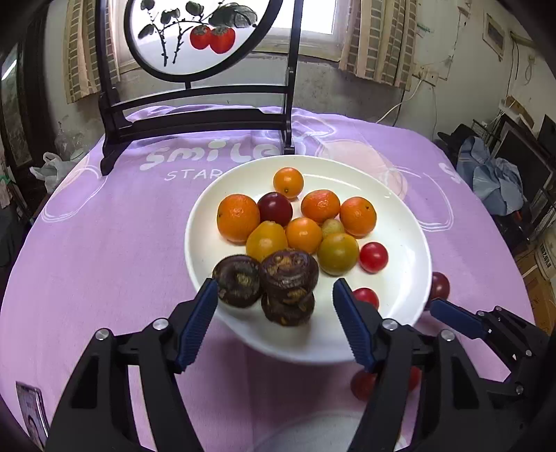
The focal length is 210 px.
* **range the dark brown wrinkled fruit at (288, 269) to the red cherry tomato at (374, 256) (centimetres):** 9.4
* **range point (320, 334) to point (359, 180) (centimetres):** 20.6
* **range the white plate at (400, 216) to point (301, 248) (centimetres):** 14.3
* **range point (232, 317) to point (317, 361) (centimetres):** 6.9
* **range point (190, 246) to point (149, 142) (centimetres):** 31.9
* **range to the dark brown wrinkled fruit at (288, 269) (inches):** 5.7
